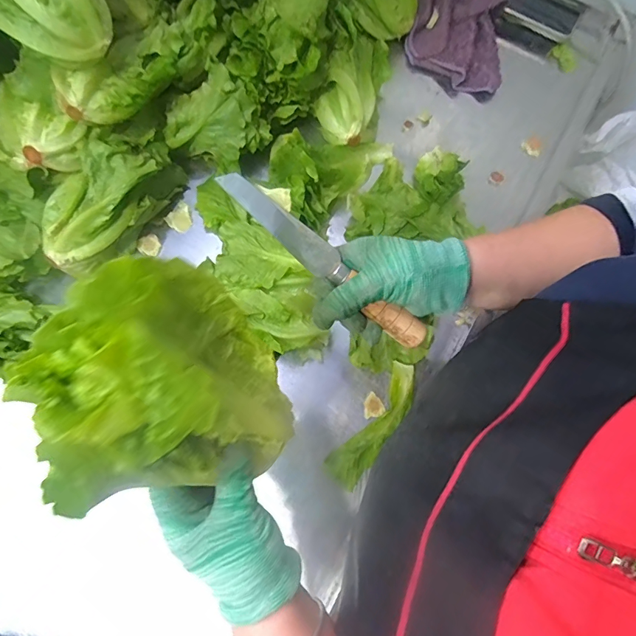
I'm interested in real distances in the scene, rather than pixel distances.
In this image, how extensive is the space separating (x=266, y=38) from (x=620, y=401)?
46.6cm

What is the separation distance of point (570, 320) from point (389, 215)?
28.8 centimetres

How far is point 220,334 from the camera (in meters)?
0.256

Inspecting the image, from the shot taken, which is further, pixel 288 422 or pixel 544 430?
pixel 288 422

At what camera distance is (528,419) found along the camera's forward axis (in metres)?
0.237

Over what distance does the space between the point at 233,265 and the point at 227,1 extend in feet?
0.938

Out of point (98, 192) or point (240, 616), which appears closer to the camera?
point (240, 616)

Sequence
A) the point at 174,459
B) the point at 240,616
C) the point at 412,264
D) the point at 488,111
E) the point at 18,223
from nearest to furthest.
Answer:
the point at 174,459 < the point at 240,616 < the point at 412,264 < the point at 18,223 < the point at 488,111

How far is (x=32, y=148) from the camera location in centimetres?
42.0

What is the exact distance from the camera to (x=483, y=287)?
335mm

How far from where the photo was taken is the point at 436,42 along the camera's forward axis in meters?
0.603

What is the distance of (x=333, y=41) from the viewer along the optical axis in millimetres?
532

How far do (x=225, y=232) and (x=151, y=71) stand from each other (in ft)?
0.575

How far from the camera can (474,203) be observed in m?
0.543

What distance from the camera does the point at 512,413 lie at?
0.244m

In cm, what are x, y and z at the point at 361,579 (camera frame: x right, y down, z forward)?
(2.7, 16.4, 26.9)

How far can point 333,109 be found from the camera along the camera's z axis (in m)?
0.523

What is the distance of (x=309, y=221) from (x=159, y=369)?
311 mm

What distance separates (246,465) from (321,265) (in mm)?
164

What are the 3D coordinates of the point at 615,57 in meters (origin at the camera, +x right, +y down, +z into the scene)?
(0.433, -0.380, 0.625)

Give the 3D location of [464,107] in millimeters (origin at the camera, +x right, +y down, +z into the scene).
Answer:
(202, -291, 592)

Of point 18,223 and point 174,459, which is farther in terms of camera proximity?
point 18,223

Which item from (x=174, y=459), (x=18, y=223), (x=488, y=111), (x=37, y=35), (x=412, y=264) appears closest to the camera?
(x=174, y=459)
